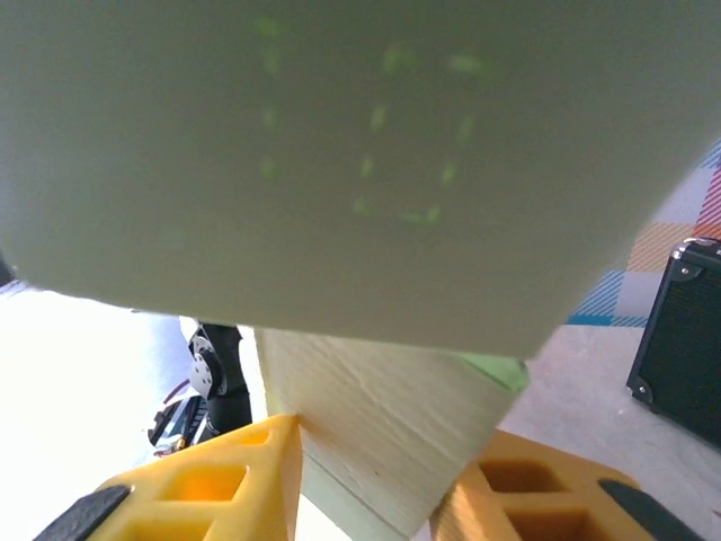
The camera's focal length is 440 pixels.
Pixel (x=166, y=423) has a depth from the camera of 51.7 cm.
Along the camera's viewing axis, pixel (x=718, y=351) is 44.9 cm out.
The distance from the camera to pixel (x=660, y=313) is 49.0 cm.
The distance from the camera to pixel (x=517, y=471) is 7.1 cm.
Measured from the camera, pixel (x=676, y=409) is 50.2 cm away.
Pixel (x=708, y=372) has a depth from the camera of 46.2 cm.
